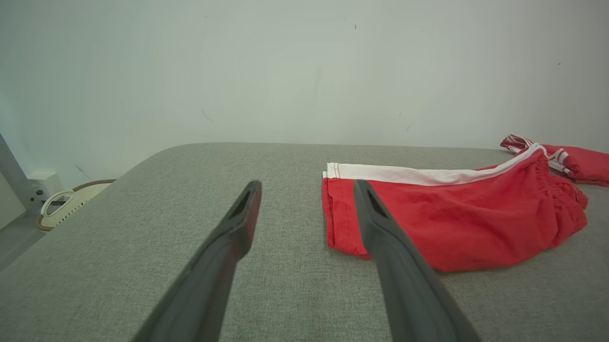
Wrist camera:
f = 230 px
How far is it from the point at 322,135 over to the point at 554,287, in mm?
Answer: ~535 millimeters
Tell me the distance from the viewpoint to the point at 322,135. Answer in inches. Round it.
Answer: ~26 inches
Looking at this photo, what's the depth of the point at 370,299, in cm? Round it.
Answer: ~19 centimeters
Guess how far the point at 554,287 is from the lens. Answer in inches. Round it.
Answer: ~8 inches
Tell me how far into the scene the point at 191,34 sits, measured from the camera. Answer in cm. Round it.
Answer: ~54 centimeters
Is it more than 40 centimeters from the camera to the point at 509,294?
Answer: no
